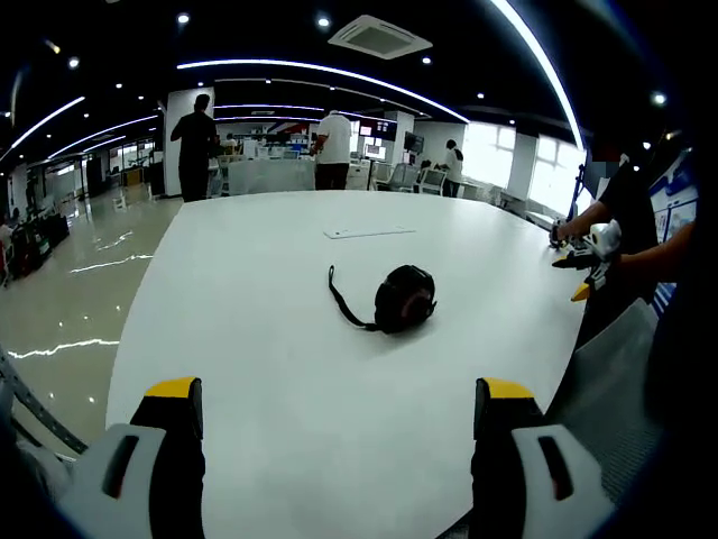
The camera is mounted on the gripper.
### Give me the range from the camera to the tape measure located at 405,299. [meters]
Approximately 0.290 m.

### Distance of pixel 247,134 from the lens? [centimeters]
Approximately 497.9 cm.

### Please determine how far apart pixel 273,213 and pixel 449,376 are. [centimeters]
Approximately 69.2 cm.

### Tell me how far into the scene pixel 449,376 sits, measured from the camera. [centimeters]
Approximately 25.2 cm.

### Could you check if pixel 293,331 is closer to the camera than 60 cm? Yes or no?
Yes.

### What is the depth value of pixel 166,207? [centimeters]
Approximately 342.3 cm.

